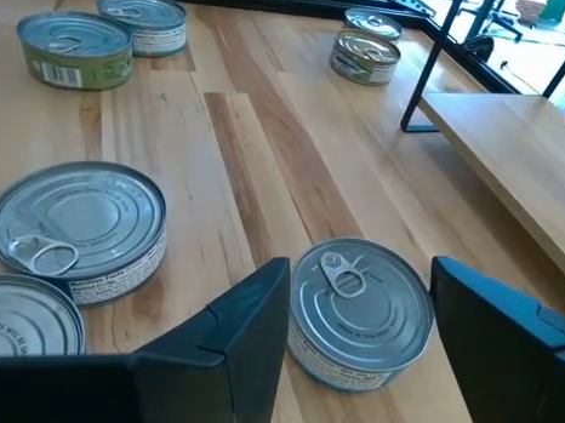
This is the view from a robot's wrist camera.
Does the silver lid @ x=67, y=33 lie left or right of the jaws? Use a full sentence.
Horizontally, the silver lid @ x=67, y=33 is offset from the gripper to the left.
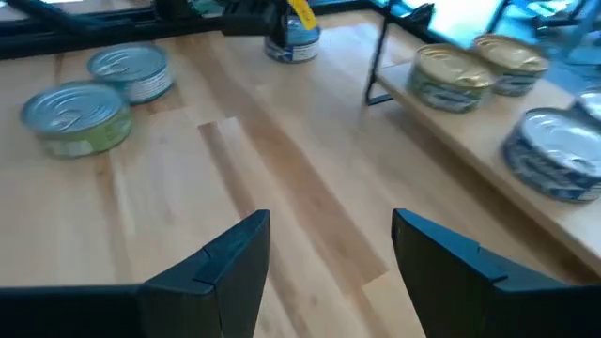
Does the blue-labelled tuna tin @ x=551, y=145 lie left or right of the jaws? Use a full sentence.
Horizontally, the blue-labelled tuna tin @ x=551, y=145 is offset from the gripper to the right.
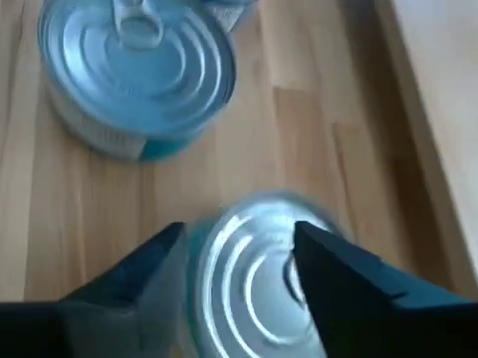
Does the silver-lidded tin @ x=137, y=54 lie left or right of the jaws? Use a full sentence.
Horizontally, the silver-lidded tin @ x=137, y=54 is offset from the gripper to the left.
